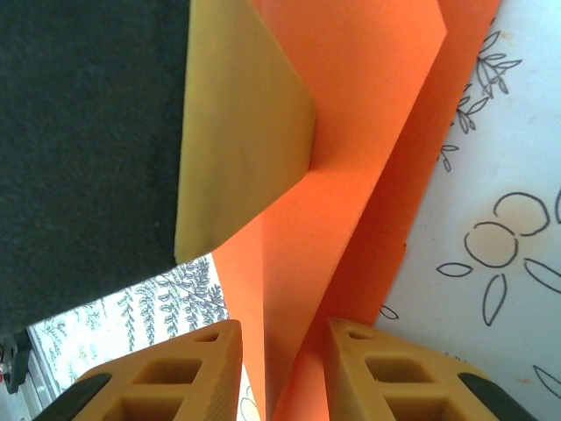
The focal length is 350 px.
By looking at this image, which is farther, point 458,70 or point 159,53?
point 458,70

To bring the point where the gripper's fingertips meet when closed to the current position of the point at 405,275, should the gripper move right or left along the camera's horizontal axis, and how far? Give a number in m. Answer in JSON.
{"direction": "right", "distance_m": 0.029}

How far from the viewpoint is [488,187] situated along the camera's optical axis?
6.9cm

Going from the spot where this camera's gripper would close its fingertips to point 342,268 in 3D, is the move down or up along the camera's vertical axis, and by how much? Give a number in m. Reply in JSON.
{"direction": "up", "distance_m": 0.019}

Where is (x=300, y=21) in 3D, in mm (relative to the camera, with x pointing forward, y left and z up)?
(80, -4, 44)

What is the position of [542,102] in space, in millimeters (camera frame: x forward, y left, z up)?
(63, -48, 20)

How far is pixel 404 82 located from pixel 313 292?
0.168ft

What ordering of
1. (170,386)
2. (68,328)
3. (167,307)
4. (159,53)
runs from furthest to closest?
(68,328), (167,307), (170,386), (159,53)

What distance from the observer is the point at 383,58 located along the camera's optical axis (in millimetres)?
70

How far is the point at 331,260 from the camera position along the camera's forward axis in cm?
8.1

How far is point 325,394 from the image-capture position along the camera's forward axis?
9.6cm

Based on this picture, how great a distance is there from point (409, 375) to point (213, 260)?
0.075 metres

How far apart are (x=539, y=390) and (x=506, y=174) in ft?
0.138

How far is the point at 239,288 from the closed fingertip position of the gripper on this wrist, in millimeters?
26

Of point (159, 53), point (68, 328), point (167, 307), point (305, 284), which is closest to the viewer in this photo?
point (159, 53)

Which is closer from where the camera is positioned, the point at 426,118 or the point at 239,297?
the point at 426,118

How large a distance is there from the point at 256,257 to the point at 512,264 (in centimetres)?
6.6

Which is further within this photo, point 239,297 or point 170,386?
point 239,297

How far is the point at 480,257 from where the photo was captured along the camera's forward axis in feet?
0.233

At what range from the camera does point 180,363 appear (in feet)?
0.238

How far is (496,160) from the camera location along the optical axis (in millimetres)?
68

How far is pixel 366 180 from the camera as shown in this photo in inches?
2.96

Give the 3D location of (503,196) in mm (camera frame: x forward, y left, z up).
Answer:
(68, -44, 3)

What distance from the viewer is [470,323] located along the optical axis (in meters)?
0.073

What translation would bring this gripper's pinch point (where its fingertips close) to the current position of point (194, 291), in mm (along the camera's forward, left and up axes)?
(42, 35, 2)

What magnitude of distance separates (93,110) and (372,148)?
0.179ft

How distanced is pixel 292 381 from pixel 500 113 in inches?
3.29
